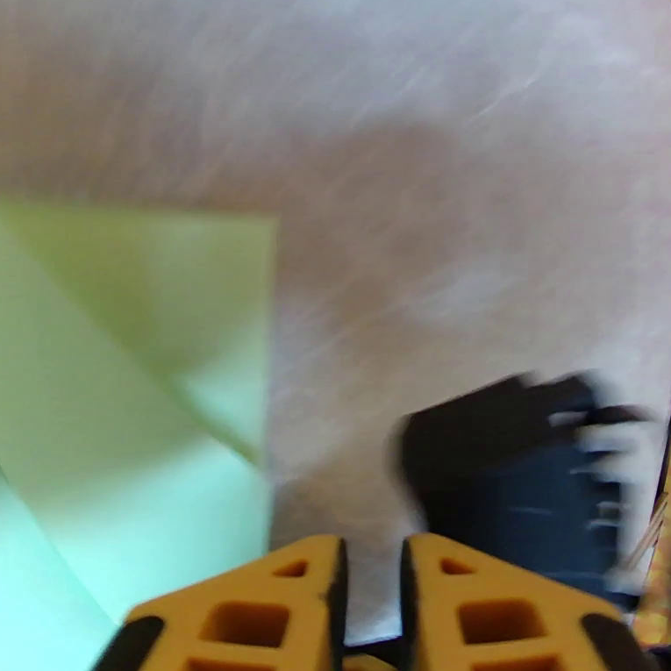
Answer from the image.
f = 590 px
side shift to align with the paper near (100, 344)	left 4.5 centimetres
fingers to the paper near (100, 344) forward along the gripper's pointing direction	3.2 centimetres
